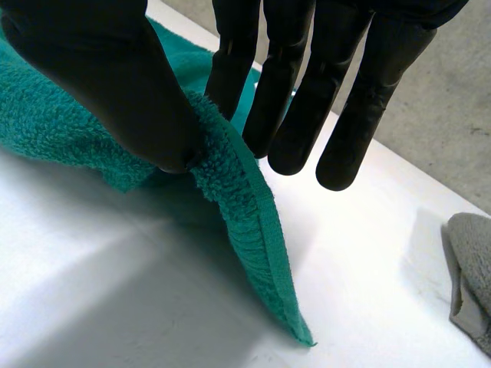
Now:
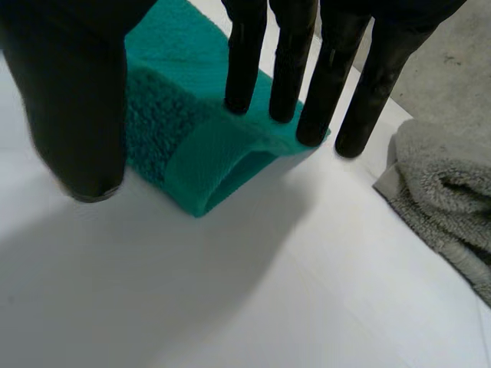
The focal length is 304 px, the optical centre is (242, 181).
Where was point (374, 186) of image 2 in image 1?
[452, 320]
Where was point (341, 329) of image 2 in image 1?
out of view
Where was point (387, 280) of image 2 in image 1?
out of view
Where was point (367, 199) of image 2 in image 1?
[452, 344]
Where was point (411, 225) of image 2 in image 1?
out of view
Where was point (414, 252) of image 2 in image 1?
out of view
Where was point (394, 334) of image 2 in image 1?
out of view
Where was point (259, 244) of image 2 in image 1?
out of view
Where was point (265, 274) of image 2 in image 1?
out of view
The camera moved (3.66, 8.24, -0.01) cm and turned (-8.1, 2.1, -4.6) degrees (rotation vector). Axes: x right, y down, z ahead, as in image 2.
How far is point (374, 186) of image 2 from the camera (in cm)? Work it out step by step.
Match in image 1: (452, 320)
Lens distortion: small
With the camera's turn undone = (452, 320) rotated by (8.1, -2.1, 4.6) degrees = (416, 283)
Parallax in y = 283 − 186 = 97 px
Pixels from centre = 283 − 181 = 102 px
Depth = (focal length × move down − pixels from centre × move ahead) / parallax = (304 × 8.24 − 102 × (-0.01)) / 97 = (2504.96 − (-1.02)) / 97 = 2505.98 / 97 = 25.8 cm
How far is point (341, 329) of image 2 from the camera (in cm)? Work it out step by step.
Match in image 1: out of view, so can't triangulate
Depth ≈ 14.0 cm
